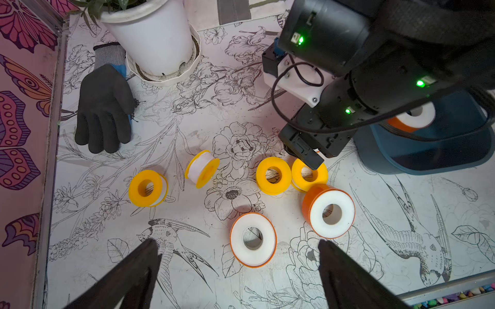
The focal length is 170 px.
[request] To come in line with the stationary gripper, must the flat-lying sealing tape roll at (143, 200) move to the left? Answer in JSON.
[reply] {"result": false}
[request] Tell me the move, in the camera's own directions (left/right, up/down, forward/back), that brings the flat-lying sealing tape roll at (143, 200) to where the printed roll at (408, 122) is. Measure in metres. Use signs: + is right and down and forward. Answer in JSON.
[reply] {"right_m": 0.447, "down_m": -0.121, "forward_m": 0.007}
